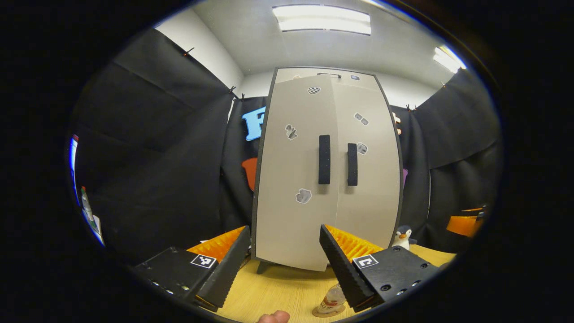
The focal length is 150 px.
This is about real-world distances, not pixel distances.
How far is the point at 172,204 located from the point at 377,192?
3.091ft

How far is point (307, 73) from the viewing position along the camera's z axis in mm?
521

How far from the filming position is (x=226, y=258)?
7.5 centimetres

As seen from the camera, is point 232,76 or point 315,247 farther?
point 232,76

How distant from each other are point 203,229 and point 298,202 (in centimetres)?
81.5

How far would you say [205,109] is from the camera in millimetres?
832

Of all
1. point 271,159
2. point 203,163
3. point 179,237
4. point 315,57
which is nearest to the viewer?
point 271,159

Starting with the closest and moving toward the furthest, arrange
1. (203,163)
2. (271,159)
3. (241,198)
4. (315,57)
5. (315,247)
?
1. (315,247)
2. (271,159)
3. (203,163)
4. (241,198)
5. (315,57)

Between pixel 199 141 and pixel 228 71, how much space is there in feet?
4.810

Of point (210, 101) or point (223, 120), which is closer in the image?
point (210, 101)

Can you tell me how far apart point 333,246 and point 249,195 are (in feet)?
3.170

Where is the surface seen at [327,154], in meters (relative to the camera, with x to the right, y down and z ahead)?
(0.103, -0.025, 0.354)

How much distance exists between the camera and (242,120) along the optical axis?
1.117 m

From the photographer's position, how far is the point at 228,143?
1.055 meters

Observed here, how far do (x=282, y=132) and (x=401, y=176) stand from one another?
1.346 feet

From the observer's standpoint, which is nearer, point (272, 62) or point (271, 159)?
point (271, 159)

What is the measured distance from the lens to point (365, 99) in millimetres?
416

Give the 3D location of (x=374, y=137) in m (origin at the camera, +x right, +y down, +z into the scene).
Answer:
(0.271, -0.090, 0.377)

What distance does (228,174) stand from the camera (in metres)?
1.004

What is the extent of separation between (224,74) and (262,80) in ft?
1.913

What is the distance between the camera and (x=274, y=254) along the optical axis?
13.63 inches

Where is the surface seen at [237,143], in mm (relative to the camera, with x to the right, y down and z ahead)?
(-384, -180, 1061)

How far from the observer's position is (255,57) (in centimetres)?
153.8
